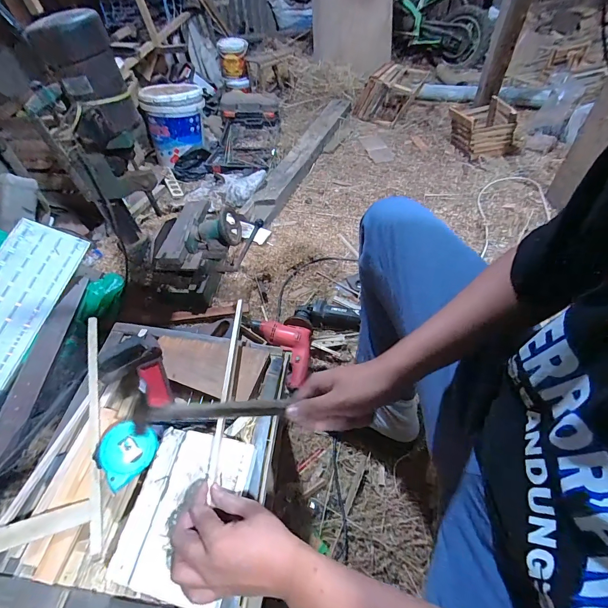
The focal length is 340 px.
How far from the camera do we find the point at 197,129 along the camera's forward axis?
1.59 m

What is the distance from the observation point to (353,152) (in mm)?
1697

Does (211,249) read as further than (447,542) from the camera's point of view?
Yes

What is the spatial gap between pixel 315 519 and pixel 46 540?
1.667 ft

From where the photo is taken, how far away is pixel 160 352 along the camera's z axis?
1.900ft

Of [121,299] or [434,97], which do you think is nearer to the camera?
[121,299]

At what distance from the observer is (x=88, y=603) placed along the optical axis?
0.42 m

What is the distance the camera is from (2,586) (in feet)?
1.37

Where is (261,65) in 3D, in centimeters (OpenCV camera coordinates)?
(-27.0, -148.8, 202.5)

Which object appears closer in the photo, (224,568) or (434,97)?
(224,568)

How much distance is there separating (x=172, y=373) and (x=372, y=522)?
1.764 ft

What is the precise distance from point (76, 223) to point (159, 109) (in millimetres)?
649

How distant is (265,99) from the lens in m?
1.93

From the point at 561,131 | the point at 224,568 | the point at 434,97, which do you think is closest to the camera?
the point at 224,568

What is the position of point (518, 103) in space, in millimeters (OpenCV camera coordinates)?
(1007, -953, 1617)

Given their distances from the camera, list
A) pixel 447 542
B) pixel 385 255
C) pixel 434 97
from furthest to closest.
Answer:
pixel 434 97, pixel 385 255, pixel 447 542

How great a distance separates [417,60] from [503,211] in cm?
164.3

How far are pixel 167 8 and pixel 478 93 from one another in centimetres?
190.7

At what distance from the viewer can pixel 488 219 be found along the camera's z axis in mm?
1267

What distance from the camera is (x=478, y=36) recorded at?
2.01m

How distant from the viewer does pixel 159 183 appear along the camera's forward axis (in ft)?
5.29

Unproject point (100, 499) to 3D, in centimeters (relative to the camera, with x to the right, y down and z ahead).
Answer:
(-28.7, 27.3, 47.6)

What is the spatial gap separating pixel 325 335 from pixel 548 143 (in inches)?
50.26
